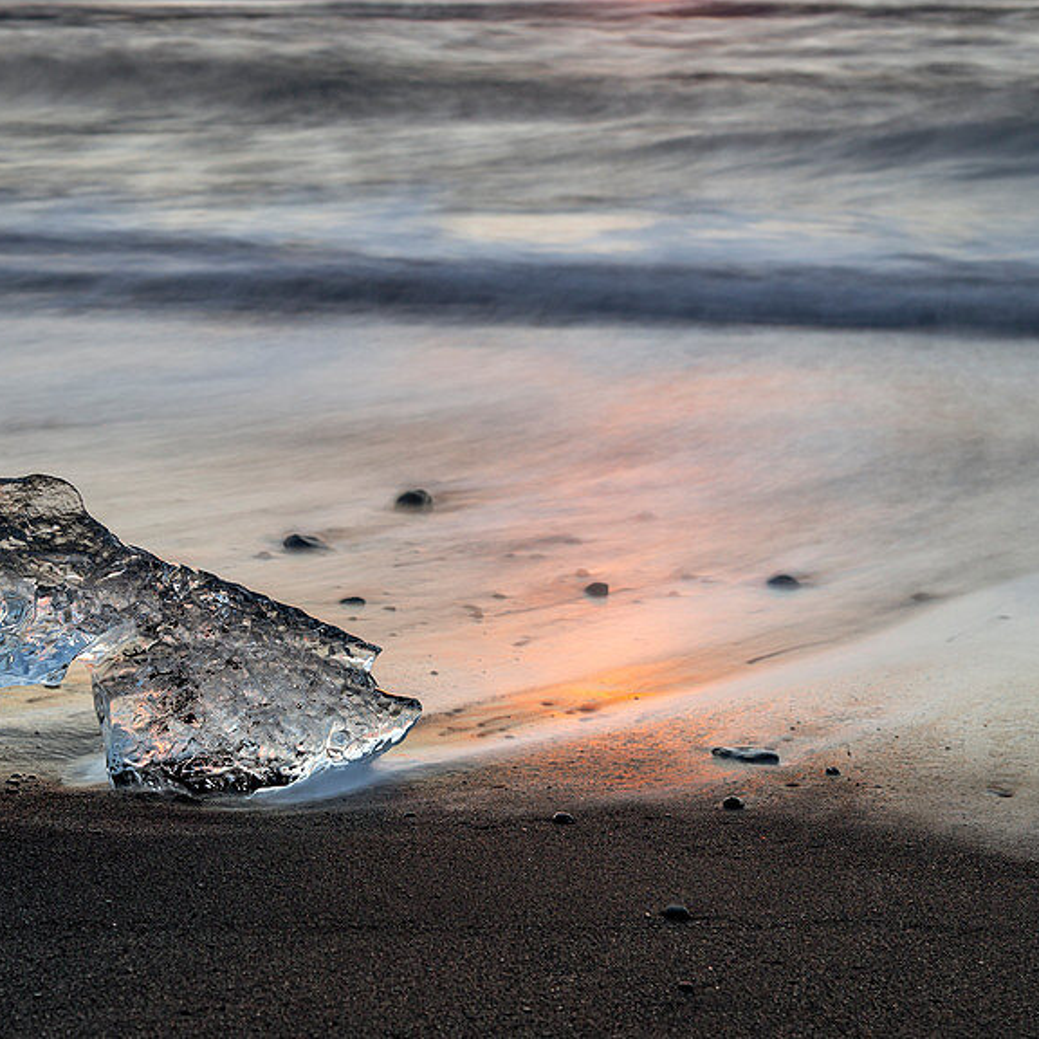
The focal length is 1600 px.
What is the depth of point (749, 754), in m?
2.107
